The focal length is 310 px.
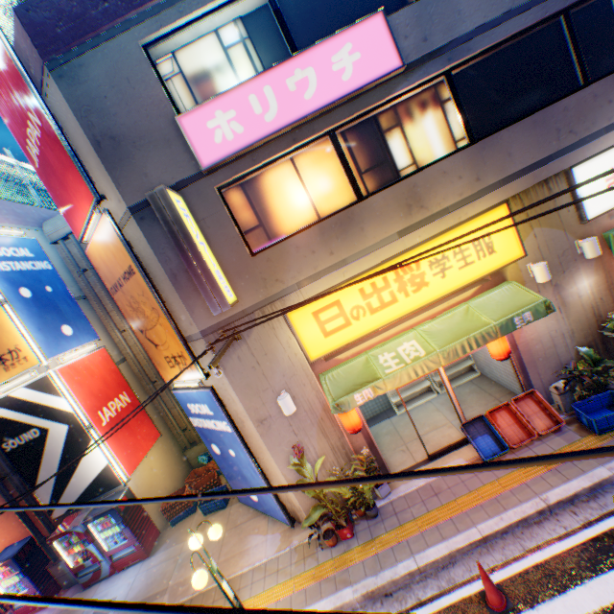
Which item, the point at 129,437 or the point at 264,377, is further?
the point at 129,437

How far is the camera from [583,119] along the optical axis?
6664mm

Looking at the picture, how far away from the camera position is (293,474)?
7598 mm

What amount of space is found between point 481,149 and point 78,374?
13336 millimetres

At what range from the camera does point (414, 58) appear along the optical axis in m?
6.30

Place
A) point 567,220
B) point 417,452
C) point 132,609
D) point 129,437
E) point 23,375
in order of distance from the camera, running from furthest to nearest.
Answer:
point 129,437, point 23,375, point 417,452, point 567,220, point 132,609

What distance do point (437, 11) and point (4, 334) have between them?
13.8m

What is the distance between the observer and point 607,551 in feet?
16.6

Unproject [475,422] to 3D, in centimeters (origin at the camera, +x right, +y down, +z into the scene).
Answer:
(431, 296, 785)

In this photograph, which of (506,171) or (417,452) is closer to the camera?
(506,171)

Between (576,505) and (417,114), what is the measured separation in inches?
341

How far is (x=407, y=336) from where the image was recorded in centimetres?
721

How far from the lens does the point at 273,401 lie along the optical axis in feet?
23.9

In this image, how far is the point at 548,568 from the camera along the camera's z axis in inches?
205

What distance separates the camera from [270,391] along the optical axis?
7.24 metres

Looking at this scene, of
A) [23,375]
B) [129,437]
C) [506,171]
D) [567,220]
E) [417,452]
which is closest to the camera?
[506,171]

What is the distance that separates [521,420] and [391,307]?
427cm

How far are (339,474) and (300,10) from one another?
411 inches

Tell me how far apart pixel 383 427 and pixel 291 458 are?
13.6 feet

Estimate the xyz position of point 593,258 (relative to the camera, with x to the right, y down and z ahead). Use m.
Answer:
(6.95, -1.18, 7.45)

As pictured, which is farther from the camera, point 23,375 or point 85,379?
point 85,379

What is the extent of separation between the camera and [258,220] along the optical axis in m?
7.22

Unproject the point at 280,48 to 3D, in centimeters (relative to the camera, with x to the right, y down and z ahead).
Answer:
(-58, -567, 673)
